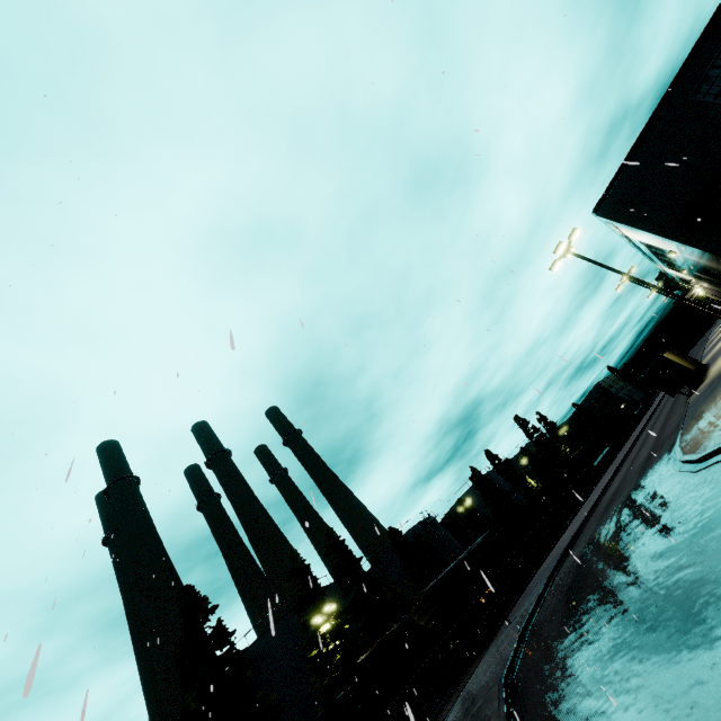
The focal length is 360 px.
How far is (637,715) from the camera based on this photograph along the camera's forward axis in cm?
605

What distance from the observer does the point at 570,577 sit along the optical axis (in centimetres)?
1941

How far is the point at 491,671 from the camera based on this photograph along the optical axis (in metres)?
17.1

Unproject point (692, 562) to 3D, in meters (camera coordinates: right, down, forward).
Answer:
(7.80, 4.75, 8.48)

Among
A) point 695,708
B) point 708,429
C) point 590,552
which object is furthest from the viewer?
point 590,552

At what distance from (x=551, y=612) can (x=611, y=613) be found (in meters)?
8.40

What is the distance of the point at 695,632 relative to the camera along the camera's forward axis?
637cm

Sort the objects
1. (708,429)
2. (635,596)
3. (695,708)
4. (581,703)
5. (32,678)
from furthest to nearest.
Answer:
(708,429)
(635,596)
(581,703)
(695,708)
(32,678)

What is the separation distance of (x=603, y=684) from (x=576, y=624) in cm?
567

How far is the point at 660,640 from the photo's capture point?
23.5 ft

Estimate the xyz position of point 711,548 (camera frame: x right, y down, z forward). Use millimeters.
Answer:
(7985, 4268, 8203)

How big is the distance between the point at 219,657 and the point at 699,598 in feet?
112

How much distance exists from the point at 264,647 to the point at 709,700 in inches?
1555

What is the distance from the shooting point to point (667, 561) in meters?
9.79

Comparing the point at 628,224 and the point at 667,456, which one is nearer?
the point at 628,224

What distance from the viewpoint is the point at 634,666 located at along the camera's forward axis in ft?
23.8

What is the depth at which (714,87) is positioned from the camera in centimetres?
1196

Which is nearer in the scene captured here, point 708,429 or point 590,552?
point 708,429

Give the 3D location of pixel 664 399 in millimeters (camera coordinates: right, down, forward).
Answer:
(58058, 7432, 68938)

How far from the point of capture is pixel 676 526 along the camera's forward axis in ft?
36.8

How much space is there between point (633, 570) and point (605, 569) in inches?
145

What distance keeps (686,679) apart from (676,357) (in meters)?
38.2
